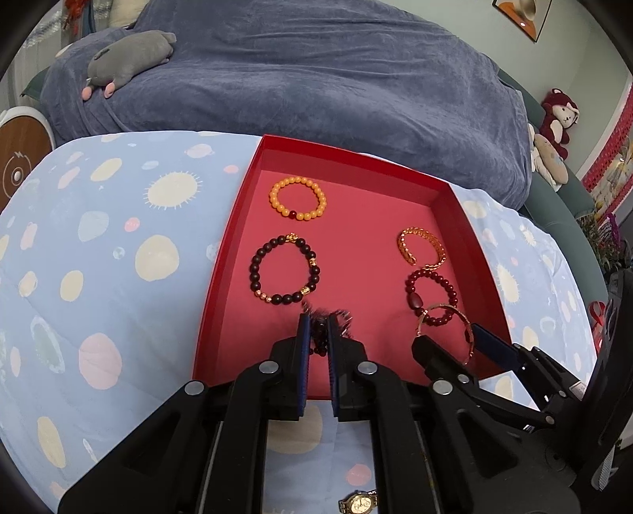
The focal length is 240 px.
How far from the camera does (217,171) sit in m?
0.261

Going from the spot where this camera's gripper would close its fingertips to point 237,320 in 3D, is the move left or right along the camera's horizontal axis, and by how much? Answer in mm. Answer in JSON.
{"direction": "left", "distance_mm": 58}

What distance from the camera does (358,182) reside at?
0.942 ft

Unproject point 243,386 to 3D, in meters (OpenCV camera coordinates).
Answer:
(-0.022, 0.039, 0.064)

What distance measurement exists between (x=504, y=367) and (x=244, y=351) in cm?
19.6

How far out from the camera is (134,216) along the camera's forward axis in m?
0.199

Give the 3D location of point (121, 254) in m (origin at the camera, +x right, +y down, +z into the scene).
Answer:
(-0.182, -0.003, 0.173)

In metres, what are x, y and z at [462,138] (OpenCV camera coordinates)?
(0.572, -0.470, 0.751)

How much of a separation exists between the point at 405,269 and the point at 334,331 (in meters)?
0.158

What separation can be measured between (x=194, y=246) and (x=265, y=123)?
1.948 ft

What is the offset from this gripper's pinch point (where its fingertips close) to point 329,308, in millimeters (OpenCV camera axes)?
(11, 7, 65)

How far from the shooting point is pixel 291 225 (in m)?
0.235

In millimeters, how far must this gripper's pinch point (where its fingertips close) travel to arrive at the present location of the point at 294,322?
55

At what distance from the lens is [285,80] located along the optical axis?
63.8cm

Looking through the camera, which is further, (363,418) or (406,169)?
(406,169)

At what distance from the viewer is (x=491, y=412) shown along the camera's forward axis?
0.073 meters

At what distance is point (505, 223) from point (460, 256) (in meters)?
0.249

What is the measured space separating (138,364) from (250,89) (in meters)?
0.748

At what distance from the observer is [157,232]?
196 millimetres

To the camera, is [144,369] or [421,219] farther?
[421,219]

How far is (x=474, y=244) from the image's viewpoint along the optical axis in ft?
0.740

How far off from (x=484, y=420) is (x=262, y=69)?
1.018 m

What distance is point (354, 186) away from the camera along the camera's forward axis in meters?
0.290

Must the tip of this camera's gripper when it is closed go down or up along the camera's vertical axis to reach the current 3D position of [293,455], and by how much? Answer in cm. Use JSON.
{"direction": "down", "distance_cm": 9.9}

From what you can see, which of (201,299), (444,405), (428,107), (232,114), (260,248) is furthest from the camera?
(428,107)

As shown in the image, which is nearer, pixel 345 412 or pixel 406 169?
pixel 345 412

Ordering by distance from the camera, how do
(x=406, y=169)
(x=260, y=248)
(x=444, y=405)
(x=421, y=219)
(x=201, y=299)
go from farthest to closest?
(x=421, y=219) > (x=406, y=169) > (x=260, y=248) > (x=201, y=299) > (x=444, y=405)
